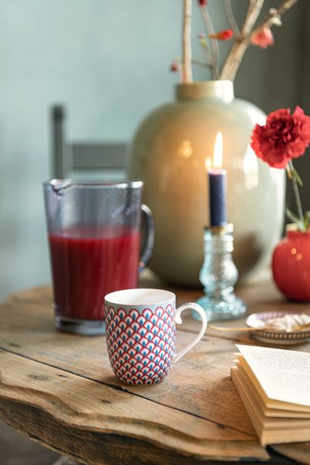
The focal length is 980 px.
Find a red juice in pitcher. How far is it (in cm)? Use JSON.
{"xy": [91, 267], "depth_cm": 119.7}
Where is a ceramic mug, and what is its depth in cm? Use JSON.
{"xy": [145, 333], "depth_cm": 100.0}
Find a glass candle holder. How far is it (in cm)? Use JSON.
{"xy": [219, 276], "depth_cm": 125.5}
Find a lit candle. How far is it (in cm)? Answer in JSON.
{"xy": [217, 186], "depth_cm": 121.8}
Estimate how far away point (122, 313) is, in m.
1.001
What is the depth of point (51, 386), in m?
1.027
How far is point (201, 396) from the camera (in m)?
0.994
